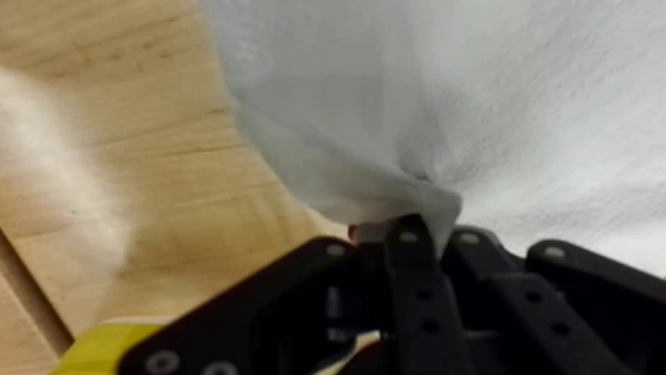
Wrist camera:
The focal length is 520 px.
Seen from the camera, the spot at pixel (x=360, y=10) lies at a depth of 5.6 inches.
The estimated depth of the napkin at (x=501, y=50) from the camera is 5.7 inches.
The spot at pixel (x=260, y=90) sits 6.2 inches from the camera.
The distance from the camera to the spot at pixel (x=117, y=289) is 8.1 inches.
